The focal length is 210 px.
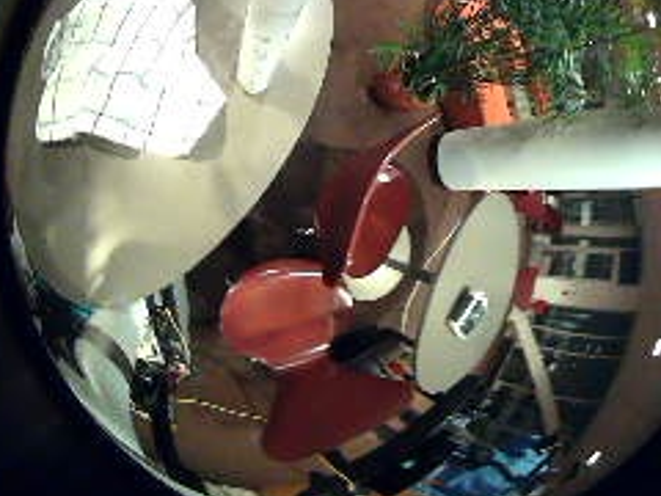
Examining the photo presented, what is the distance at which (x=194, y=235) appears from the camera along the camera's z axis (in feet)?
0.938

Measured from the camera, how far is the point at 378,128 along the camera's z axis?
1244mm

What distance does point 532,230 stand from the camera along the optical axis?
344.5 cm

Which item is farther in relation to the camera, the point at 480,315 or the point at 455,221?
the point at 455,221

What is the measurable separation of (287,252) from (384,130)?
103.5cm

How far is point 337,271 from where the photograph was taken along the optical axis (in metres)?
0.400

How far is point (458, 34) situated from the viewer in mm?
446

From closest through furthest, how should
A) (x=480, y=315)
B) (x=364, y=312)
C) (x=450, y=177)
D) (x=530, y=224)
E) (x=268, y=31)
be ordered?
(x=268, y=31), (x=480, y=315), (x=450, y=177), (x=364, y=312), (x=530, y=224)

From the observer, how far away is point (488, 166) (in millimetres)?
1079

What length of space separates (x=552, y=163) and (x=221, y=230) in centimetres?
151.8

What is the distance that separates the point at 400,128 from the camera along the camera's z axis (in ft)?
4.318

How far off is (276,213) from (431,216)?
1.294m

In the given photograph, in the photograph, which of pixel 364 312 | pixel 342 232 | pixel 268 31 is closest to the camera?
pixel 268 31

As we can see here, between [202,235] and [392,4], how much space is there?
2.345 m

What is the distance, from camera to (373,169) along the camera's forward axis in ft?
1.291

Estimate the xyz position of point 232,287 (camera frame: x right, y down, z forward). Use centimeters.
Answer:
(-33.2, 15.1, 72.3)

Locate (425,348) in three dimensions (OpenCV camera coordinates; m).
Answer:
(0.280, 0.348, 0.637)

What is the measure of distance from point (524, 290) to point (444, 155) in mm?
3203

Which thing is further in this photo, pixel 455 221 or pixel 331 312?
pixel 455 221

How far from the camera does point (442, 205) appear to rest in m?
1.728

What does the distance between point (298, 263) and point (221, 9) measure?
2.479 feet

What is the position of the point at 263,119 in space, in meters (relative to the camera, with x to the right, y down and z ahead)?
(-0.112, -0.181, 0.273)

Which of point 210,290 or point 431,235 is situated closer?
point 210,290
